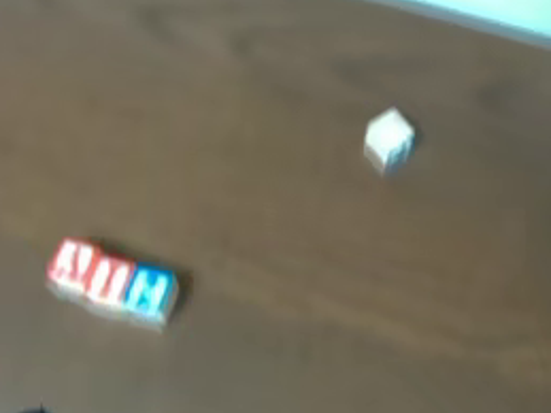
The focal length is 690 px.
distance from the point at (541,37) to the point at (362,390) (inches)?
It's about 15.8 in.
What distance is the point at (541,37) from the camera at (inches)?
Looks like 26.4 in.
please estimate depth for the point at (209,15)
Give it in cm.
68.9 cm.
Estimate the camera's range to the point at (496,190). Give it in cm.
It's 59.4 cm away.
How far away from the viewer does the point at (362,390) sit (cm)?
It's 52.4 cm away.
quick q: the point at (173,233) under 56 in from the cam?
Yep
